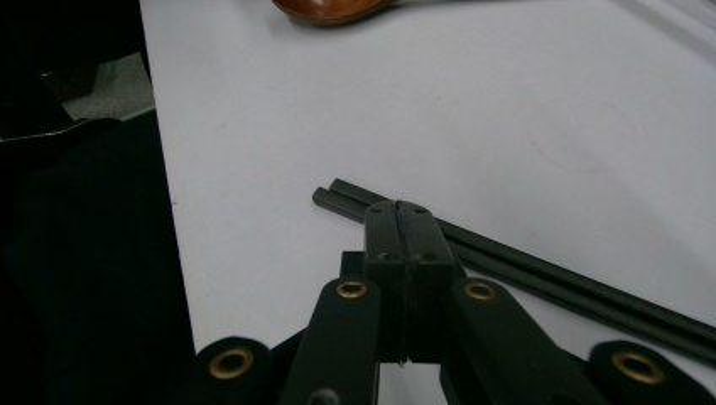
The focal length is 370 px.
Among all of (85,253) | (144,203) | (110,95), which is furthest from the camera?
(110,95)

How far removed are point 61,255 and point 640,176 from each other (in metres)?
0.30

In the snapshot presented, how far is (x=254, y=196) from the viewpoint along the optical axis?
15.9 centimetres

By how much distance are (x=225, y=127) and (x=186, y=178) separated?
3.2 centimetres

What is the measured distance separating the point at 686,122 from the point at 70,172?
364mm

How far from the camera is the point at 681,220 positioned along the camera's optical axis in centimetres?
12.4

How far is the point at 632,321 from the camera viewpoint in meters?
0.11

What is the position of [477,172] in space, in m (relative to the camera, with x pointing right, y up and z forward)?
(0.048, 0.012, 0.146)

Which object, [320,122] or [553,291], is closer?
[553,291]

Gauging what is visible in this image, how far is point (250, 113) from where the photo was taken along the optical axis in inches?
7.36

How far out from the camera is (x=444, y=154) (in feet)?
0.50

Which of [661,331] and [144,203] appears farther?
[144,203]

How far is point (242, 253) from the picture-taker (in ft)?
0.48

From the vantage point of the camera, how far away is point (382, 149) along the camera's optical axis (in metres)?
0.16

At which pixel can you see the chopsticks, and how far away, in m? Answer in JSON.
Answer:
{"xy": [558, 279], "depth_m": 0.119}

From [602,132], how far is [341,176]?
10.6 centimetres

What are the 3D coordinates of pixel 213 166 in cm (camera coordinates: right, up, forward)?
(-6.8, 1.7, 17.3)

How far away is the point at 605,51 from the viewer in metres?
0.17
